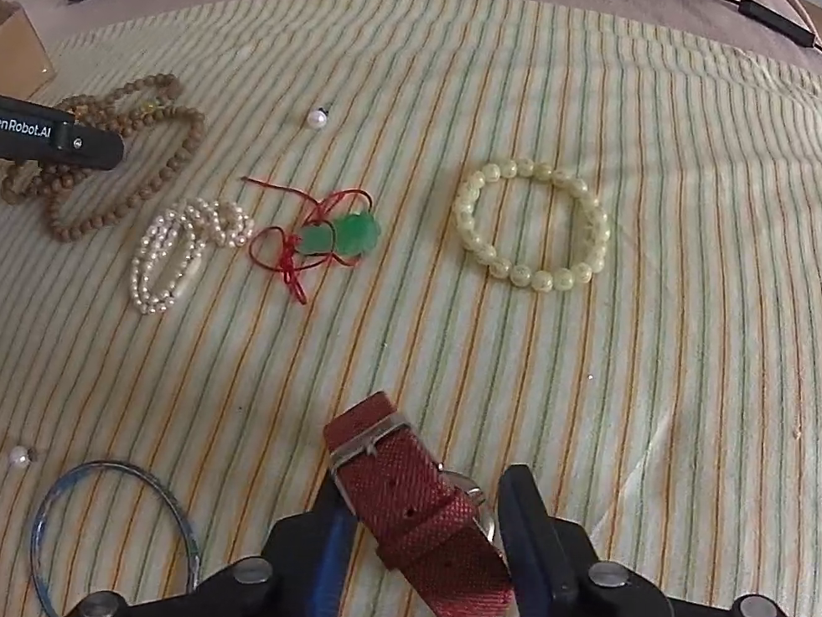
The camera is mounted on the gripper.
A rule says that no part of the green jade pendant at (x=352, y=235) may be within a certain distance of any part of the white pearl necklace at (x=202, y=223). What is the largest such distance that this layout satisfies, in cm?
roughly 2.1 centimetres
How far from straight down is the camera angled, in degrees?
roughly 28 deg
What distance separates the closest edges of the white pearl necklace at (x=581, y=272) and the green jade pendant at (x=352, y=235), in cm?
roughly 2.8 centimetres
